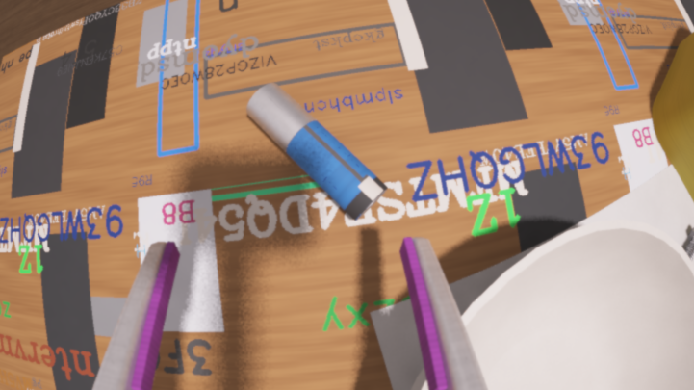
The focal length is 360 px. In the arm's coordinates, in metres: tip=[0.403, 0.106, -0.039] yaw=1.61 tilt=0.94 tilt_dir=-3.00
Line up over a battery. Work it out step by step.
Battery: pixel (316, 150)
Going straight down, the gripper lands at: (309, 248)
Error right in the image: about 0.005 m
Error up in the image: about 0.037 m
Image right, in the arm's axes = (cos(yaw), sin(yaw)) = (cos(1.61), sin(1.61)) = (-0.039, 0.999)
Image up, in the arm's axes = (-sin(yaw), cos(yaw)) = (-0.999, -0.039)
Move = error right * image right + error up * image up = 0.005 * (-0.039, 0.999) + 0.037 * (-0.999, -0.039) = (-0.037, 0.004) m
New position = tip + move = (0.403, 0.106) + (-0.037, 0.004) = (0.366, 0.110) m
Length of the move = sqrt((-0.037)^2 + 0.004^2) = 0.037 m
Already lined up (within 0.02 m)? 0.037 >= 0.02, so no
